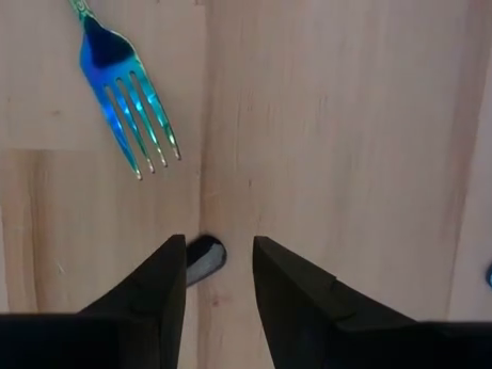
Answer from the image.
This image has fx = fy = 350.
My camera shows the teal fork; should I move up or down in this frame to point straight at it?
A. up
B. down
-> A
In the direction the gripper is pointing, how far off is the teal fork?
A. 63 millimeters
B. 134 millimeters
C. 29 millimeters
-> A
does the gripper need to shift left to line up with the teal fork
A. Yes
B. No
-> A
